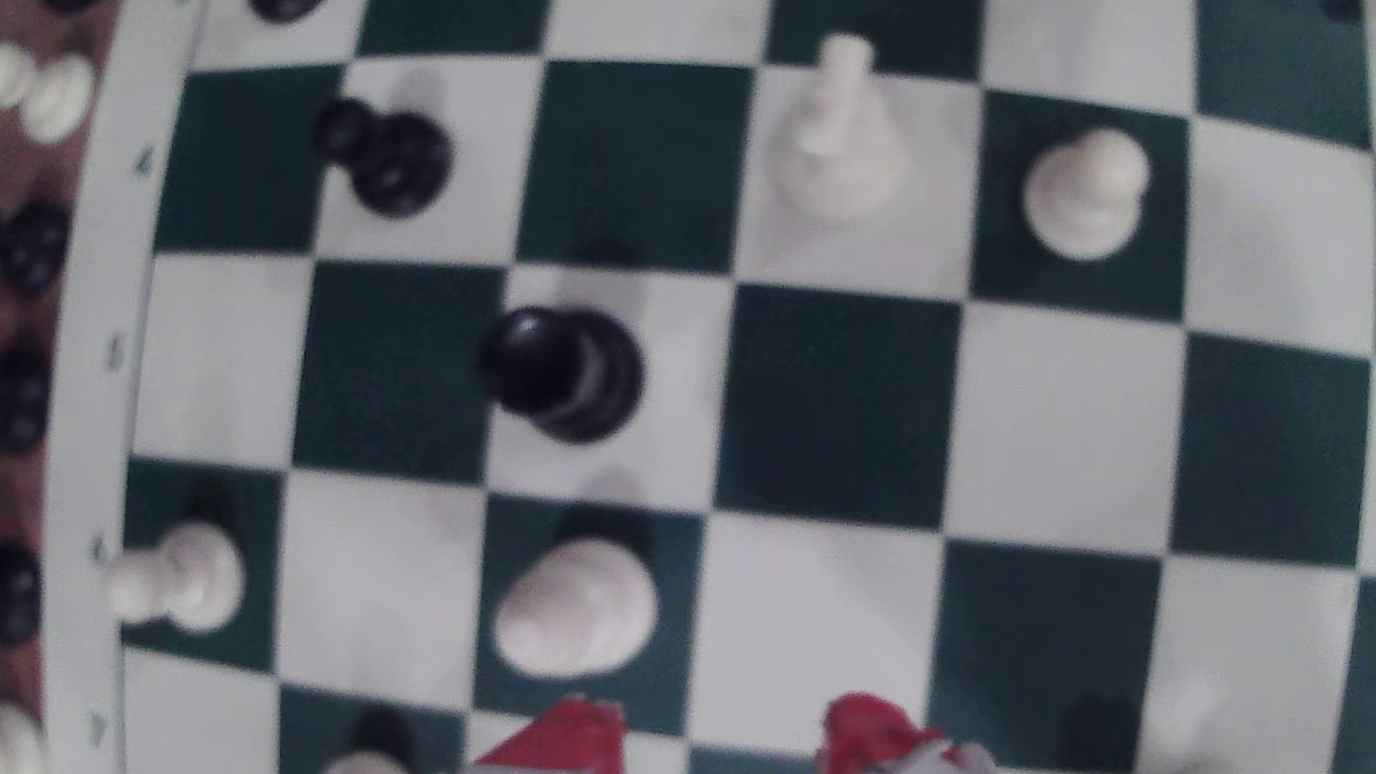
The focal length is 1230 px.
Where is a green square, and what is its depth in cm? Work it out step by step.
Position in the image: (839, 387)
Edge pixels: (725, 395), (949, 417)
Size in the image = sqrt((949 - 725)^2 + (417 - 395)^2) = 225 px
Actual size ≈ 3.6 cm
Depth = focal length * actual size / size in the image = 1230 * 3.6 / 225 = 19.7 cm
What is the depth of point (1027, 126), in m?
0.19
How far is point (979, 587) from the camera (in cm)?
19.1
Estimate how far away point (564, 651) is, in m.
0.17
